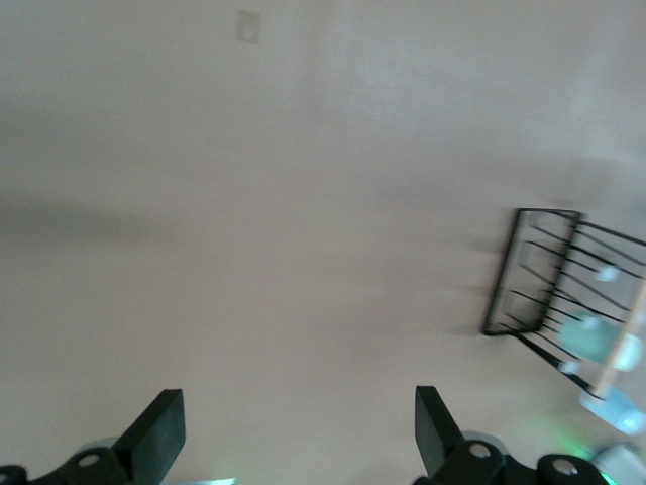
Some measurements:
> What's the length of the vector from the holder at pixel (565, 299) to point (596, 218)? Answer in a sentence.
The Euclidean distance from the holder at pixel (565, 299) to point (596, 218) measures 15.4 centimeters.
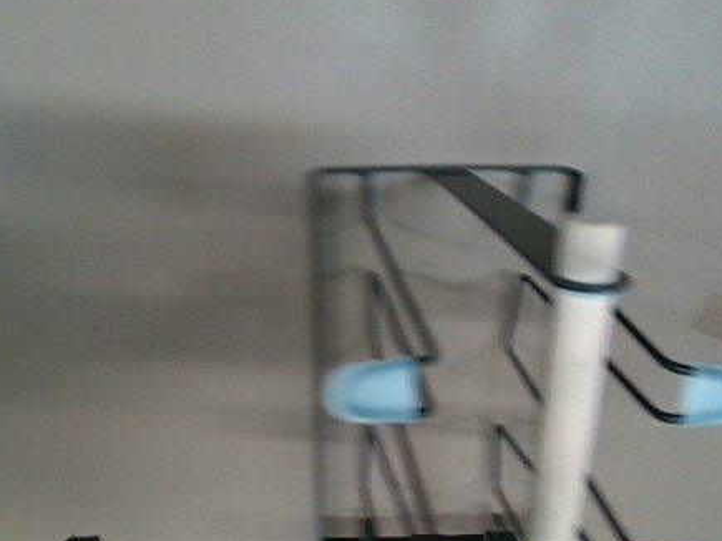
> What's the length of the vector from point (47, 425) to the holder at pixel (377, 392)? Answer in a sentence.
The Euclidean distance from point (47, 425) to the holder at pixel (377, 392) measures 25.3 centimeters.
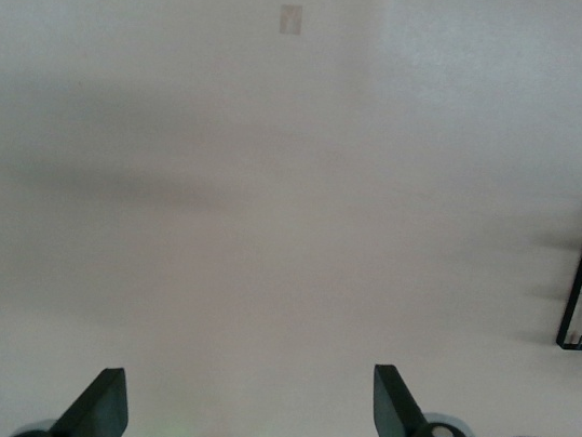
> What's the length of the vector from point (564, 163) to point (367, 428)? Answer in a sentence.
The Euclidean distance from point (564, 163) to point (367, 428) measures 48.2 centimeters.
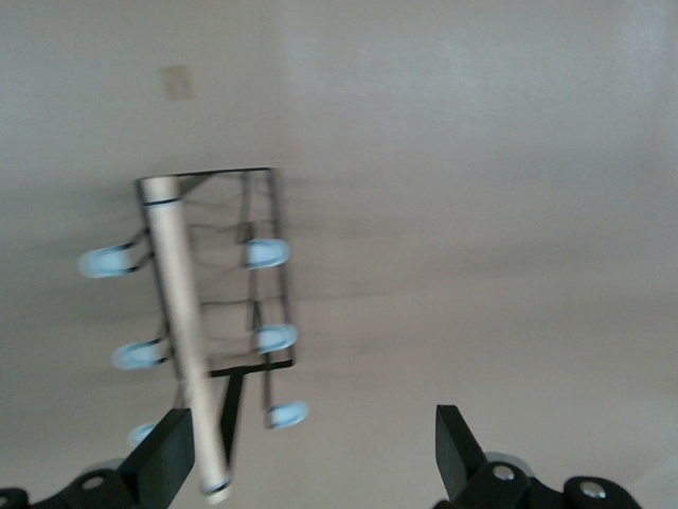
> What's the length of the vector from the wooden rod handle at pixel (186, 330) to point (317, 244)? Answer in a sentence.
The Euclidean distance from the wooden rod handle at pixel (186, 330) to point (317, 244) measures 20.2 centimeters.
